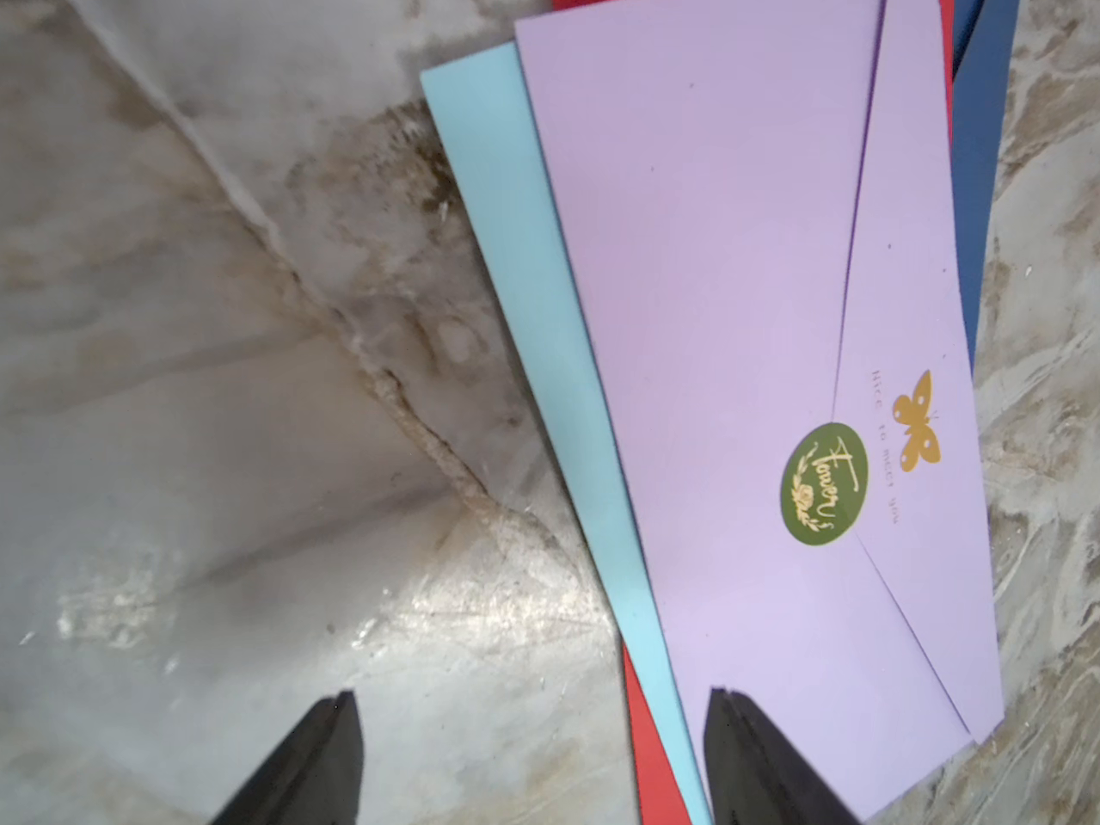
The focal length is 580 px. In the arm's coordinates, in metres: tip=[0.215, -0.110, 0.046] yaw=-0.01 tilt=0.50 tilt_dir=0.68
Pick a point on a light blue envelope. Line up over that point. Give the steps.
Light blue envelope: pixel (506, 173)
Spot straight below the gripper: (470, 611)
Error right in the image ≈ 0.009 m
Error up in the image ≈ 0.088 m
Image right, in the arm's axes = (cos(yaw), sin(yaw)) = (cos(-0.01), sin(-0.01)) = (1.000, -0.010)
Image up, in the arm's axes = (-sin(yaw), cos(yaw)) = (0.010, 1.000)
Move = error right × image right + error up × image up = 0.009 × (1.000, -0.010) + 0.088 × (0.010, 1.000) = (0.010, 0.088) m
New position = tip + move = (0.215, -0.110) + (0.010, 0.088) = (0.225, -0.022) m
Length of the move = √(0.010² + 0.088²) = 0.089 m
Lined up before moving (within 0.02 m)? 0.089 ≥ 0.02, so no
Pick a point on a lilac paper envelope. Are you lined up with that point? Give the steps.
Lilac paper envelope: pixel (746, 261)
Spot straight below the gripper: (470, 611)
Error right in the image ≈ 0.069 m
Error up in the image ≈ 0.073 m
Image right, in the arm's axes = (cos(yaw), sin(yaw)) = (cos(-0.01), sin(-0.01)) = (1.000, -0.010)
Image up, in the arm's axes = (-sin(yaw), cos(yaw)) = (0.010, 1.000)
Move = error right × image right + error up × image up = 0.069 × (1.000, -0.010) + 0.073 × (0.010, 1.000) = (0.070, 0.072) m
New position = tip + move = (0.215, -0.110) + (0.070, 0.072) = (0.285, -0.038) m
Length of the move = √(0.070² + 0.072²) = 0.100 m
Lined up (within 0.02 m)? 0.100 ≥ 0.02, so no
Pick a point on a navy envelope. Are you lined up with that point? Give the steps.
Navy envelope: pixel (979, 129)
Spot straight below the gripper: (470, 611)
Error right in the image ≈ 0.148 m
Error up in the image ≈ 0.107 m
Image right, in the arm's axes = (cos(yaw), sin(yaw)) = (cos(-0.01), sin(-0.01)) = (1.000, -0.010)
Image up, in the arm's axes = (-sin(yaw), cos(yaw)) = (0.010, 1.000)
Move = error right × image right + error up × image up = 0.148 × (1.000, -0.010) + 0.107 × (0.010, 1.000) = (0.149, 0.106) m
New position = tip + move = (0.215, -0.110) + (0.149, 0.106) = (0.364, -0.004) m
Length of the move = √(0.149² + 0.106²) = 0.183 m
Lined up (within 0.02 m)? 0.183 ≥ 0.02, so no
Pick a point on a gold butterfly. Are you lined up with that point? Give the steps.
Gold butterfly: pixel (917, 421)
Spot straight below the gripper: (470, 611)
Error right in the image ≈ 0.135 m
Error up in the image ≈ 0.030 m
Image right, in the arm's axes = (cos(yaw), sin(yaw)) = (cos(-0.01), sin(-0.01)) = (1.000, -0.010)
Image up, in the arm's axes = (-sin(yaw), cos(yaw)) = (0.010, 1.000)
Move = error right × image right + error up × image up = 0.135 × (1.000, -0.010) + 0.030 × (0.010, 1.000) = (0.135, 0.029) m
New position = tip + move = (0.215, -0.110) + (0.135, 0.029) = (0.350, -0.081) m
Length of the move = √(0.135² + 0.029²) = 0.138 m
Lined up (within 0.02 m)? 0.138 ≥ 0.02, so no
